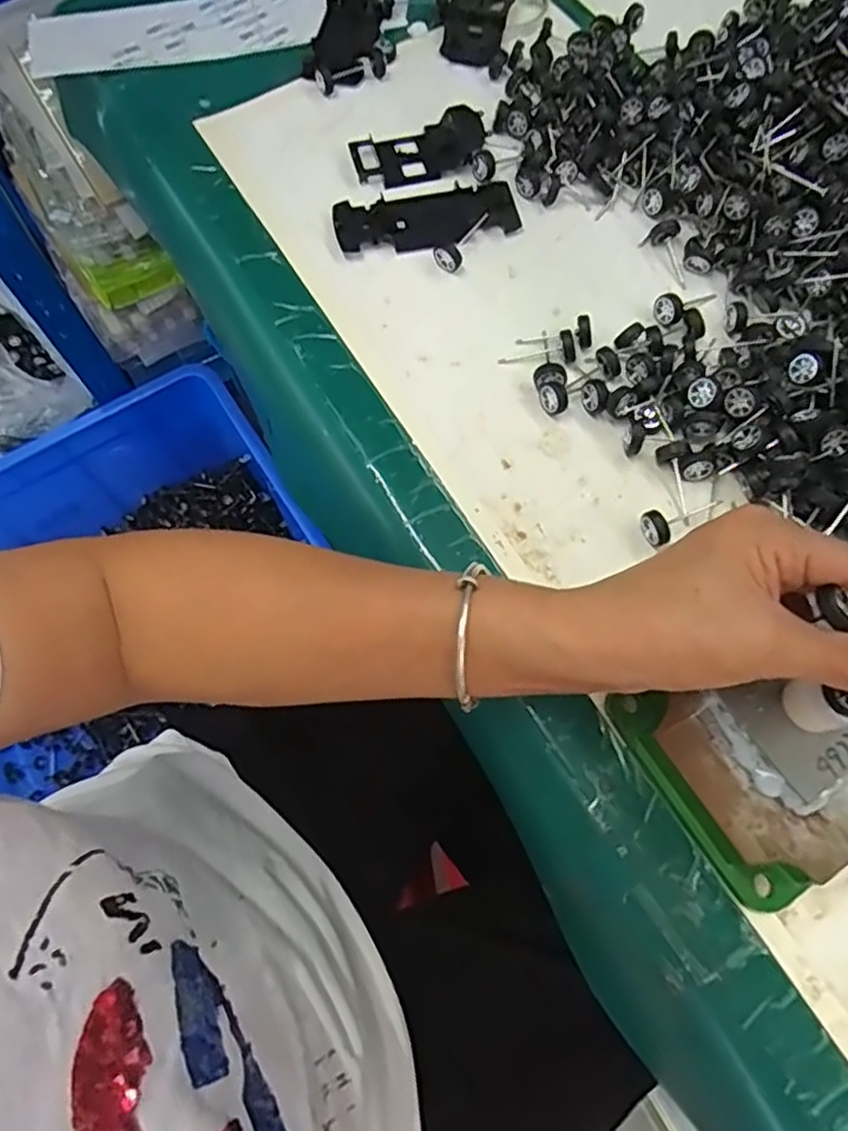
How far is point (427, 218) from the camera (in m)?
0.477
